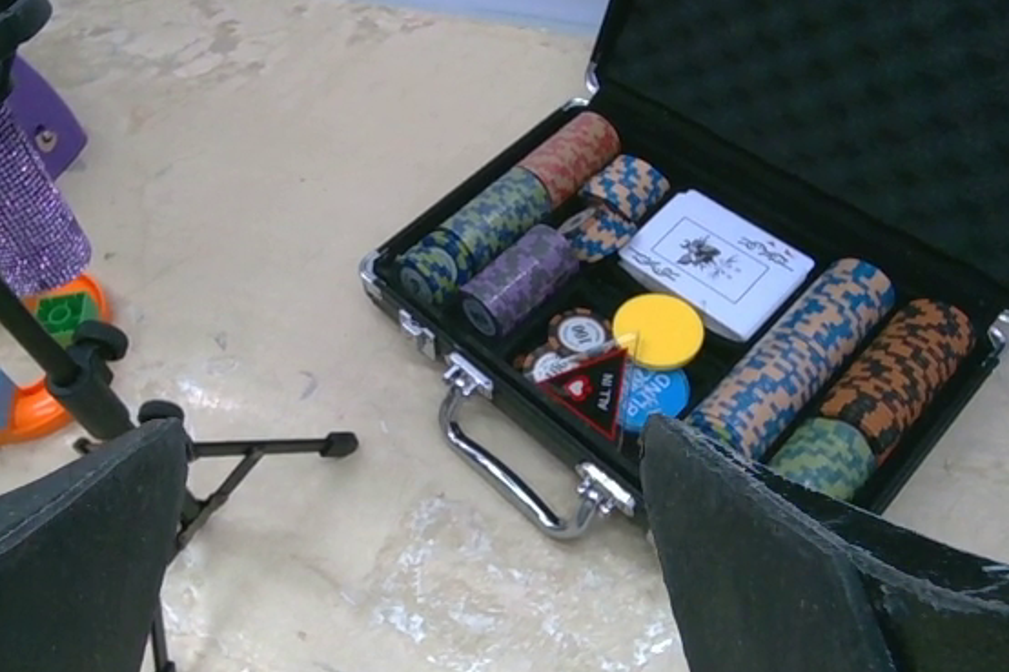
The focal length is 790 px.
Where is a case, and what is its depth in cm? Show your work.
Pixel: (880, 64)
Edges: (606, 11), (1005, 346)
Span in the image = √((1005 − 606)² + (346 − 11)²) = 521 px
True span ≈ 30.4 cm
Distance from the camera = focal length × true span / span in the image = 790 × 30.4 / 521 = 46.1 cm
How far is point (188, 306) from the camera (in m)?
0.53
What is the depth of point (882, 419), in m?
0.39
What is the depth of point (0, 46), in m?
0.25
